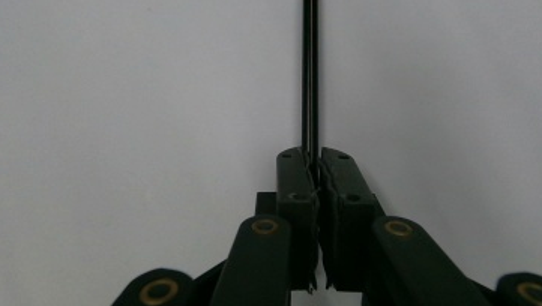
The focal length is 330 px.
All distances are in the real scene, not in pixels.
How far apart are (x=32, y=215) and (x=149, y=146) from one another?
0.150 ft

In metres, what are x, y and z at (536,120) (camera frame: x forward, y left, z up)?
(0.117, -0.098, 0.012)

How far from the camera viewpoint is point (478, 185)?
0.113 meters

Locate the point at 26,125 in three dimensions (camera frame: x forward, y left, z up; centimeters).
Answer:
(11.9, 8.9, 1.0)

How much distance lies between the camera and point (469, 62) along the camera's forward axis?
12.1cm

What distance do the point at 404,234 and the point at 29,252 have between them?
0.391 ft

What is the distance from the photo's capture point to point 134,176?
4.55 inches

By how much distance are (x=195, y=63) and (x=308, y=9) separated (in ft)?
0.158

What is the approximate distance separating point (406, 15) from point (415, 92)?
31mm

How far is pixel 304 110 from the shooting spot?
0.383 ft

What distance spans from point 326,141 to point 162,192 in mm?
59

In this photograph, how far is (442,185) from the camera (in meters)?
0.113

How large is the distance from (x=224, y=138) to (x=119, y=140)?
38mm

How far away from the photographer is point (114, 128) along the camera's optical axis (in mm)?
119

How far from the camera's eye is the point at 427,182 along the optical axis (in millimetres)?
113

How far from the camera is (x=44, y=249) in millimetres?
112

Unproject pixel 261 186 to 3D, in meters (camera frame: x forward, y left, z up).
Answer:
(0.112, 0.003, -0.012)

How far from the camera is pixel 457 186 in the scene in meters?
0.113
